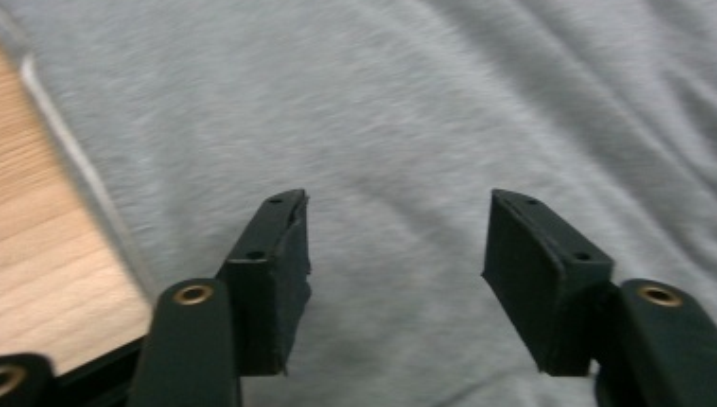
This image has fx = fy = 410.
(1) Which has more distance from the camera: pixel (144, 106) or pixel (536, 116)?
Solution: When pixel (536, 116) and pixel (144, 106) are compared by camera distance, the farther is pixel (536, 116).
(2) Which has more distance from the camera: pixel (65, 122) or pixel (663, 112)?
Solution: When pixel (663, 112) and pixel (65, 122) are compared by camera distance, the farther is pixel (663, 112).
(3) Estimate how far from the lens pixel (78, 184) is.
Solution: In this image, the depth of pixel (78, 184) is roughly 0.135 metres.
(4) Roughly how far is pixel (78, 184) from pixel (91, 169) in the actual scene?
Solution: The actual distance between pixel (78, 184) and pixel (91, 169) is close to 0.007 metres.
